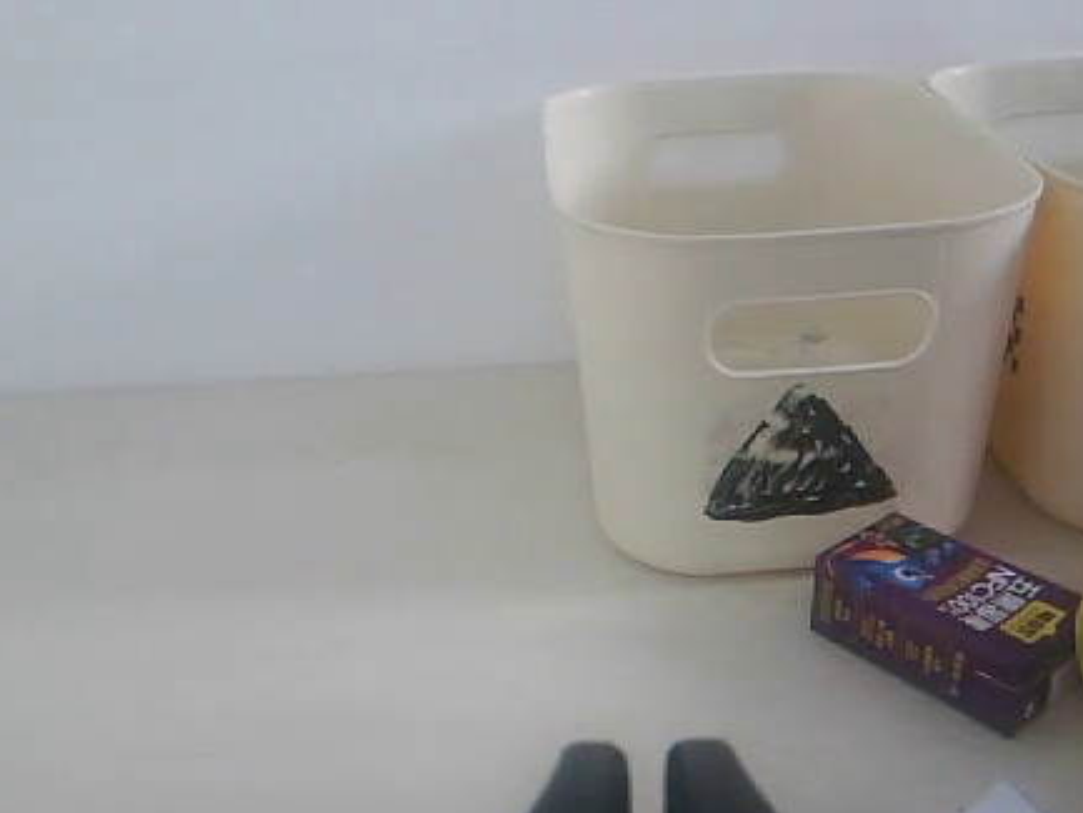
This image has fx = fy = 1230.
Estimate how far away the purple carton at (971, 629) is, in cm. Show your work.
Physical size: about 9.3 cm
Opposite edges: (823, 555), (1071, 679)
Apparent size = sqrt((1071 - 823)^2 + (679 - 555)^2) = 277 px
Distance from the camera = focal length * physical size / apparent size = 1230 * 9.3 / 277 = 41.3 cm
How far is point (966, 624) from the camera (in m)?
0.40
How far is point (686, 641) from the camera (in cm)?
45.0
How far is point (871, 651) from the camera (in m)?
0.43
